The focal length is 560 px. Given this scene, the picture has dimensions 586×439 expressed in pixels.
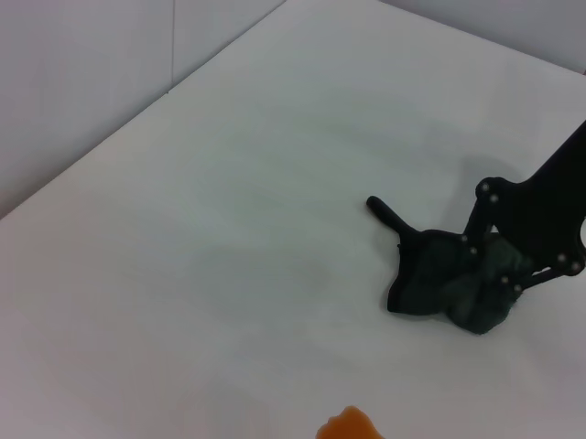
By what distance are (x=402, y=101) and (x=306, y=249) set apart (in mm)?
263

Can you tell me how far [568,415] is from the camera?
1.284 feet

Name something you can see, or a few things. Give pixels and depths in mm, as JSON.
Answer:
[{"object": "rag", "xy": [430, 273], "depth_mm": 434}]

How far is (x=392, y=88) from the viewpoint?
649mm

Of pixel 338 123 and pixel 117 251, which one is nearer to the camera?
pixel 117 251

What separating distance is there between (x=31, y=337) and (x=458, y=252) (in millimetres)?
313

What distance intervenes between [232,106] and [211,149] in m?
0.073

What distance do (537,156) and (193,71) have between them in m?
0.380

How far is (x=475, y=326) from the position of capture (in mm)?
421

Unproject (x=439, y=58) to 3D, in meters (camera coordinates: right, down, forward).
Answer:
(0.194, -0.210, 0.717)

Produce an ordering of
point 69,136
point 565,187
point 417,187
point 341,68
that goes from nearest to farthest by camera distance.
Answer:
point 565,187, point 69,136, point 417,187, point 341,68

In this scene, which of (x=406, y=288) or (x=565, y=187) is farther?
(x=406, y=288)

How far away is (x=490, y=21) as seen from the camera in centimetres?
77.3

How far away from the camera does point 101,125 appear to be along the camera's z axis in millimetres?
505

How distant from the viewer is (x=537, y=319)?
17.58 inches

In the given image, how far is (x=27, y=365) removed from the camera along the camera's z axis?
351 mm

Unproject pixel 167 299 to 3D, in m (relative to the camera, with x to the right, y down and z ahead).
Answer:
(-0.086, 0.056, 0.401)

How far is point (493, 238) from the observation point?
0.416 metres
